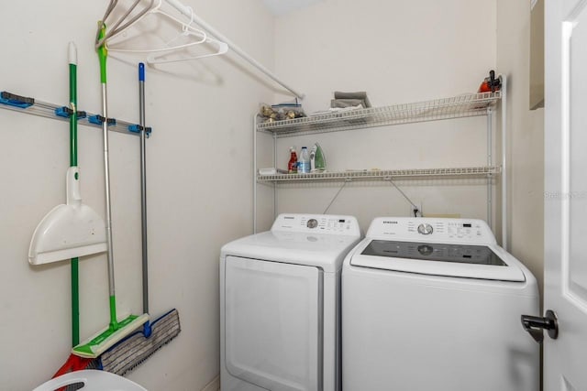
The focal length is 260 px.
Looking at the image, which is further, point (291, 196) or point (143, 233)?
point (291, 196)

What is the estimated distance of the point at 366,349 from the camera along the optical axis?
1142 mm

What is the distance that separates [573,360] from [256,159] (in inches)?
73.4

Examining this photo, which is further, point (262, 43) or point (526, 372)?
point (262, 43)

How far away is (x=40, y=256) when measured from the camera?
2.74 feet

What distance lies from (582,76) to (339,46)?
1.87 m

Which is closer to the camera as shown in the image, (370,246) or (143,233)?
(143,233)

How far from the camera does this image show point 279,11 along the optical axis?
2.34 meters

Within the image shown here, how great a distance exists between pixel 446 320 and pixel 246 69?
1.97m

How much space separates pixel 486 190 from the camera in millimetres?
1720

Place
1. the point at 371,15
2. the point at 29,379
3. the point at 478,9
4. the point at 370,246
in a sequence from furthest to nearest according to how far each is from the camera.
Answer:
the point at 371,15 > the point at 478,9 > the point at 370,246 > the point at 29,379

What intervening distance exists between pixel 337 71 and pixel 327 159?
725 millimetres

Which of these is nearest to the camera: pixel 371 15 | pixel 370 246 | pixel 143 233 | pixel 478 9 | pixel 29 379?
pixel 29 379

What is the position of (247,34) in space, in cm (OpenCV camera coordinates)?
(-35, -122, 199)

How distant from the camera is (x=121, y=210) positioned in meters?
1.14

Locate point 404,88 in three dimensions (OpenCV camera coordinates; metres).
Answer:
(0.82, -0.79, 1.94)

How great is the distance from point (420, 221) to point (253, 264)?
1001 millimetres

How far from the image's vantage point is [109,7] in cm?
97

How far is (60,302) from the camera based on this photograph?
0.94 meters

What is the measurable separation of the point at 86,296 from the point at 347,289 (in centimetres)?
105

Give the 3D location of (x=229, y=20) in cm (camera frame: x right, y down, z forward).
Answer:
(-43, -118, 178)

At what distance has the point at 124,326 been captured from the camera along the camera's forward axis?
107 cm

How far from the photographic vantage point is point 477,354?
38.0 inches
